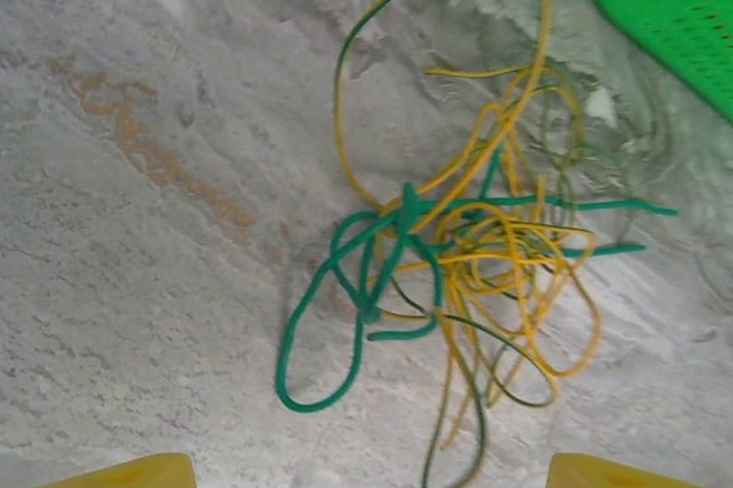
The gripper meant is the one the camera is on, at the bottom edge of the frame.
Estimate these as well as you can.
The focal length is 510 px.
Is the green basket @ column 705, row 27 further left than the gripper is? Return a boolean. False
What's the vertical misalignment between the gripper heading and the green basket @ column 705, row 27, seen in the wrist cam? Target offset 8.2 cm up.
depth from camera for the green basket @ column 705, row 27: Roughly 21.4 cm from the viewpoint.
